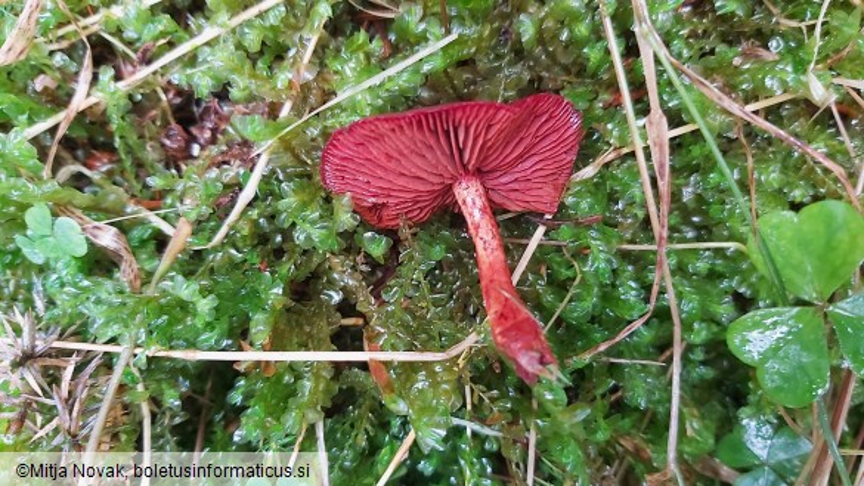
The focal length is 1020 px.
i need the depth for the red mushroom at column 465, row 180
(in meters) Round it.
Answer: 0.16 meters
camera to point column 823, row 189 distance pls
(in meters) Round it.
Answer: 0.16 meters
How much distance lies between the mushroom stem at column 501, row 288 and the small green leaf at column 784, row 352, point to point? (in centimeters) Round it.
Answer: 4 centimeters
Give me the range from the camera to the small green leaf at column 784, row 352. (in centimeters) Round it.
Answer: 15 centimeters
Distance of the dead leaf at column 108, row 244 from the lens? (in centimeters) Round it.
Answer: 16 centimeters
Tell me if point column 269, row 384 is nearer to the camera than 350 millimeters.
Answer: yes
